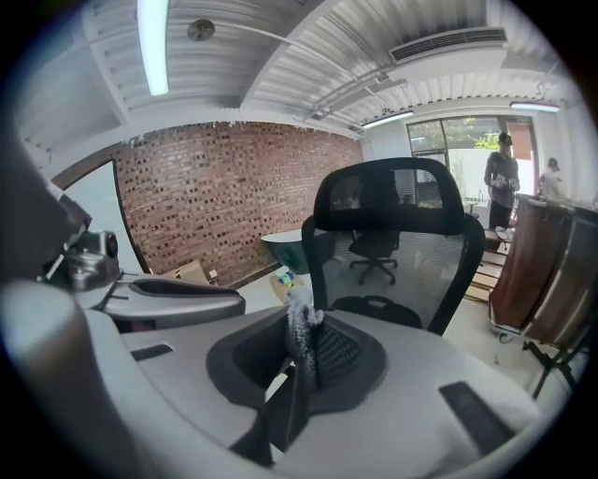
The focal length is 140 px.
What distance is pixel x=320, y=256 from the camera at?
roughly 44 cm
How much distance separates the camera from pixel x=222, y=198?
roughly 164 cm
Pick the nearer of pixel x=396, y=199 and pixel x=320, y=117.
pixel x=396, y=199
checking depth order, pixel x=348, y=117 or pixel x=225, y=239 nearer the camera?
pixel x=225, y=239
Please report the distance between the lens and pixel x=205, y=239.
roughly 158 cm
